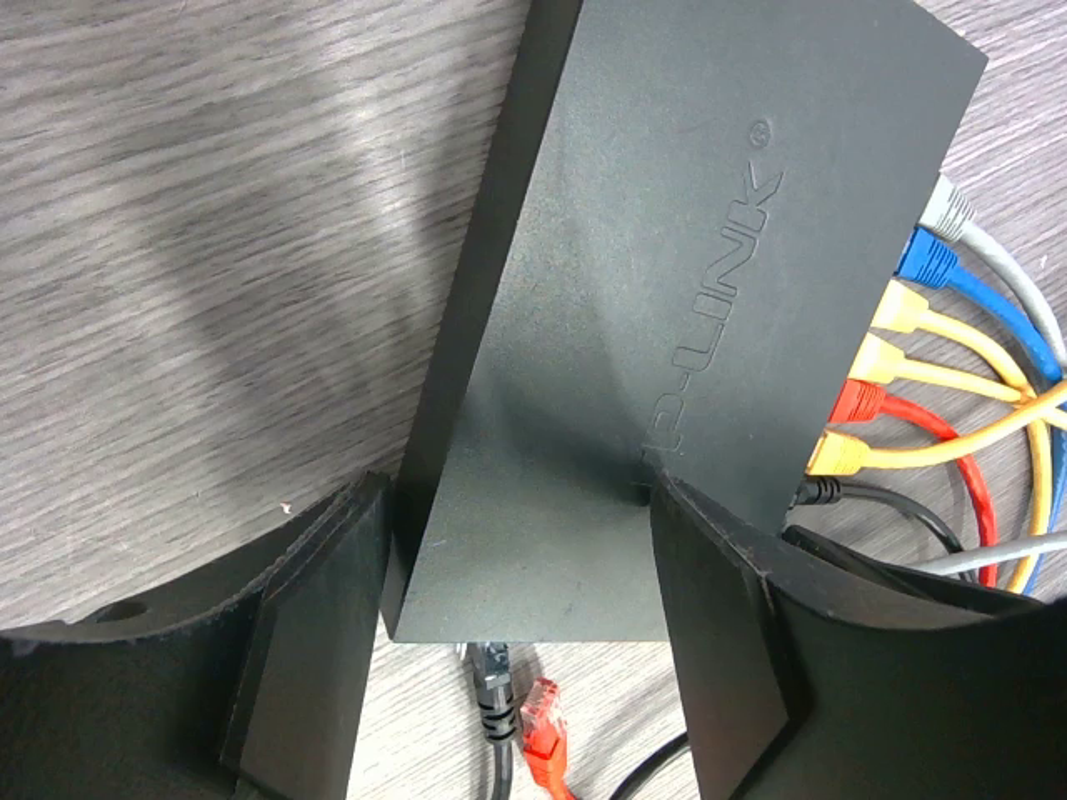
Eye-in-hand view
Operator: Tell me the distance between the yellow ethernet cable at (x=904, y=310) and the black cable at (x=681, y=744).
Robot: 152 millimetres
